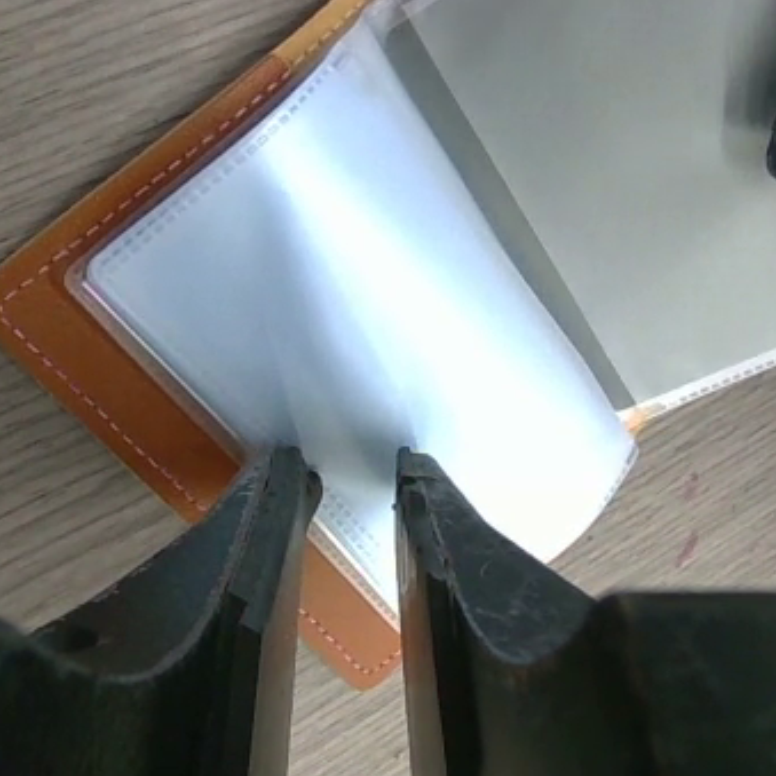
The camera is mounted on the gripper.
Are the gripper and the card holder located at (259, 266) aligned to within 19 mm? No
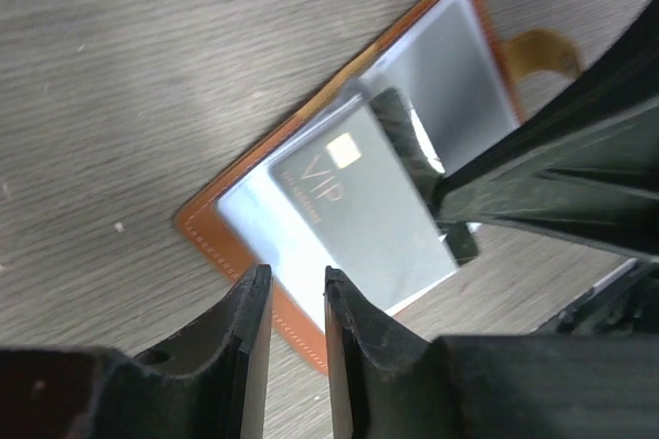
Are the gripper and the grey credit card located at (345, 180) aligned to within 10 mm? No
